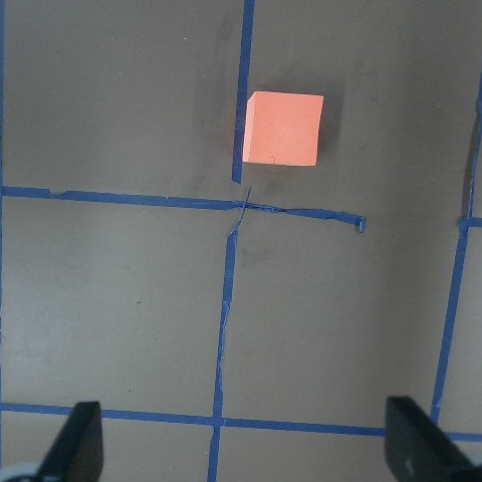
From fingertips to the orange block, what's the distance? Give it in millimeters. Digits only.
=> 304
